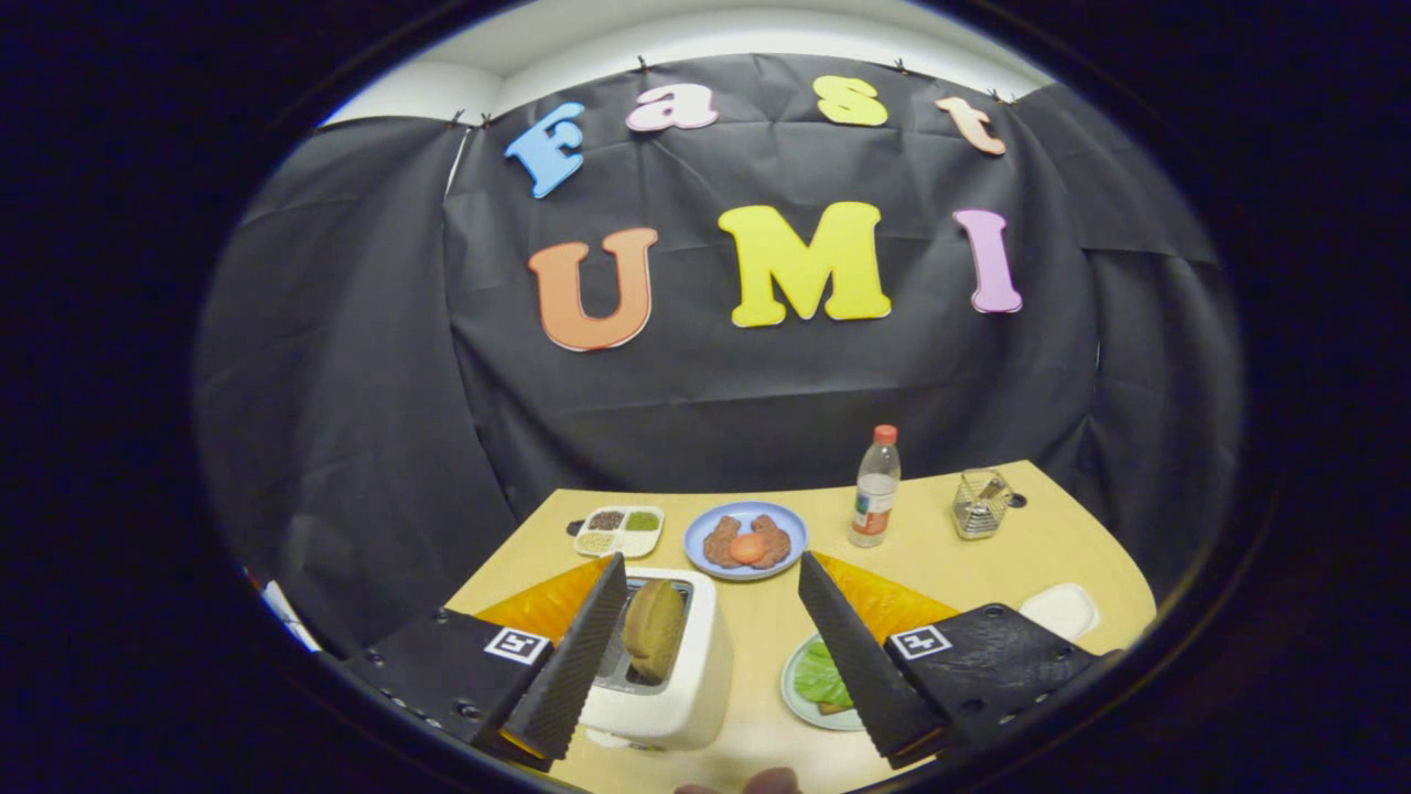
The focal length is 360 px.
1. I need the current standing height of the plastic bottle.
8.9 in.
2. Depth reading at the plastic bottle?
18.4 in.
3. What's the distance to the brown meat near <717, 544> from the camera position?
21.6 in.
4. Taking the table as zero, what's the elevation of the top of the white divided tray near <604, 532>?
1.0 in.
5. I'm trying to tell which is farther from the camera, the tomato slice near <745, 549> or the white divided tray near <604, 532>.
The white divided tray.
